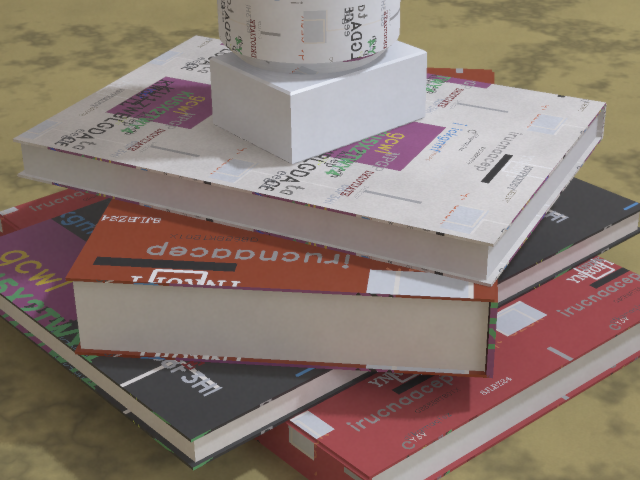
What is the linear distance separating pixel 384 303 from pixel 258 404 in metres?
0.047

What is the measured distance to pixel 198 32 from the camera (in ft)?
2.417

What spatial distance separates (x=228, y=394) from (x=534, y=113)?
0.158 m

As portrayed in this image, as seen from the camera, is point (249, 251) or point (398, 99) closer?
point (249, 251)

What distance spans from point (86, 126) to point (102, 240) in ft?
0.201

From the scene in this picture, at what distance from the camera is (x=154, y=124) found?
43.8 cm

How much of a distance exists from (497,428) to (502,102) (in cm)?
12.7

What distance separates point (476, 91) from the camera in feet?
1.516

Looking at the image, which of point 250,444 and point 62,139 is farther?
point 62,139

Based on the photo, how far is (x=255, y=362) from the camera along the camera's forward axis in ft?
1.243

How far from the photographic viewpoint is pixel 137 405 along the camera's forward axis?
371 mm

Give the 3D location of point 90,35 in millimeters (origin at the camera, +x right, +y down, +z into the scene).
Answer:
(-136, -121, 734)

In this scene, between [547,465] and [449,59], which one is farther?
[449,59]

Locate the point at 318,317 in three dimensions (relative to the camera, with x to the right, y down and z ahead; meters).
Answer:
(0.000, 0.023, 0.371)

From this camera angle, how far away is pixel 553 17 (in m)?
0.753

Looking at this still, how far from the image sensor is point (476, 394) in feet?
1.257

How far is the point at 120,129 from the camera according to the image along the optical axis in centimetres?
43.5

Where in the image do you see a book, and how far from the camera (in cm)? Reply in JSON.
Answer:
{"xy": [341, 199], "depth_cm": 38.4}
